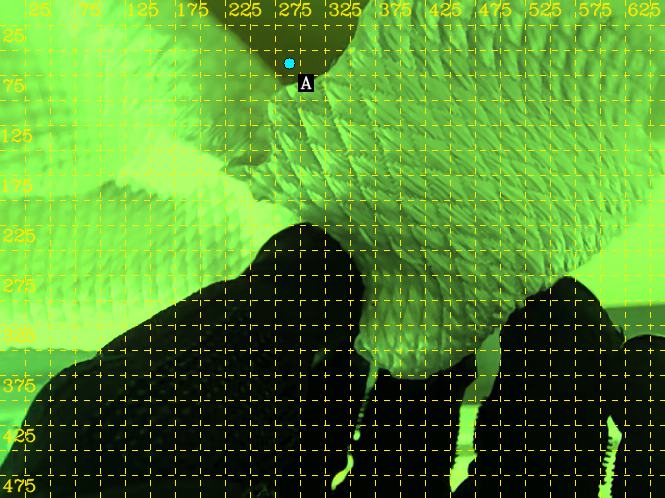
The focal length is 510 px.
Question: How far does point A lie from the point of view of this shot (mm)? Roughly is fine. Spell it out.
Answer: One hundred four millimetres

